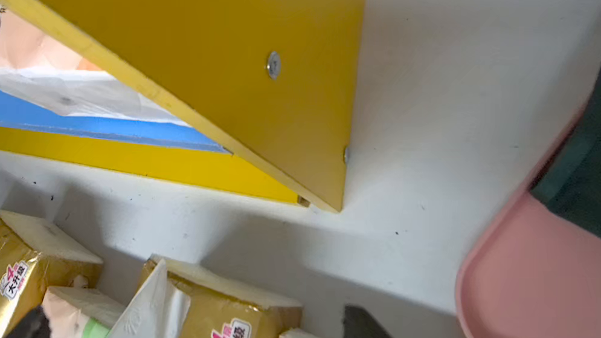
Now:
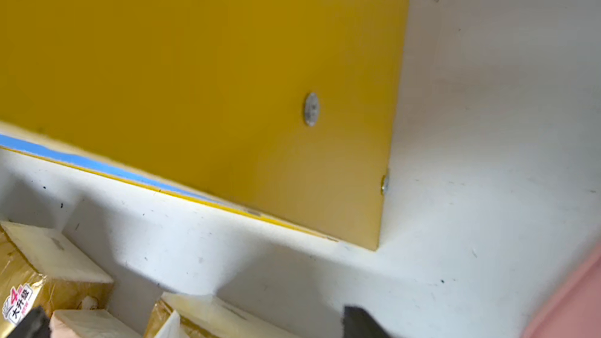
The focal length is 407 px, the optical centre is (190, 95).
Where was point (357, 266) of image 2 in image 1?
[325, 228]
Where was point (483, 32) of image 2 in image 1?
[426, 20]
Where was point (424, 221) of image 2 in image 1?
[380, 183]
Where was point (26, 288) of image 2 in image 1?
[21, 265]
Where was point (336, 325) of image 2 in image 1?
[307, 280]
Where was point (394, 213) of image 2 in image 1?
[355, 178]
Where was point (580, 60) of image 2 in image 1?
[504, 40]
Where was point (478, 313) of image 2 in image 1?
[427, 257]
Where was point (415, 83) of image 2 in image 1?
[371, 66]
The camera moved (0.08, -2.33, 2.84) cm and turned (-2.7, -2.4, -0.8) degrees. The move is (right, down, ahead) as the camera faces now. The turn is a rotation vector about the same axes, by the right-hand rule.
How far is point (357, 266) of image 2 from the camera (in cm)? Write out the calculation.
In image 1: (325, 228)
Lens distortion: small, but non-square pixels can throw off triangulation
Depth ≈ 23.5 cm
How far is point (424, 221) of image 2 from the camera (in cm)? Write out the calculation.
In image 1: (380, 183)
Lens distortion: small, but non-square pixels can throw off triangulation
Depth ≈ 22.4 cm
